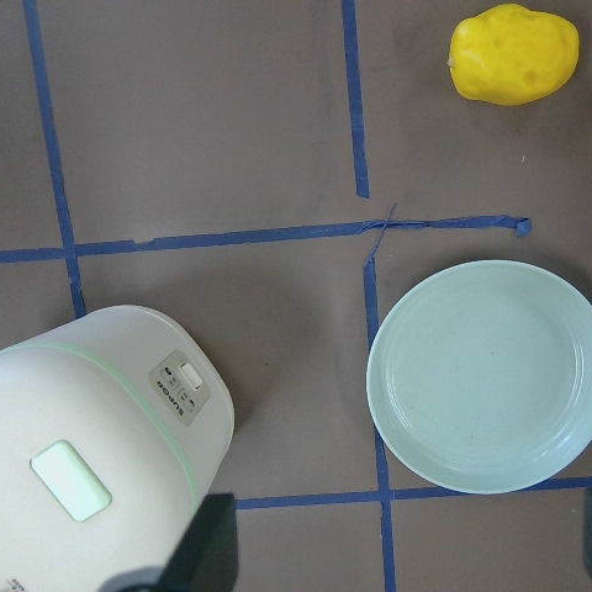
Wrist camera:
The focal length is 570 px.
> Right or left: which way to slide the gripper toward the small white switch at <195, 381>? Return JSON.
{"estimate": "left"}
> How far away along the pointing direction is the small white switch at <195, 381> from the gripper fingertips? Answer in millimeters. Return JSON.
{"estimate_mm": 252}
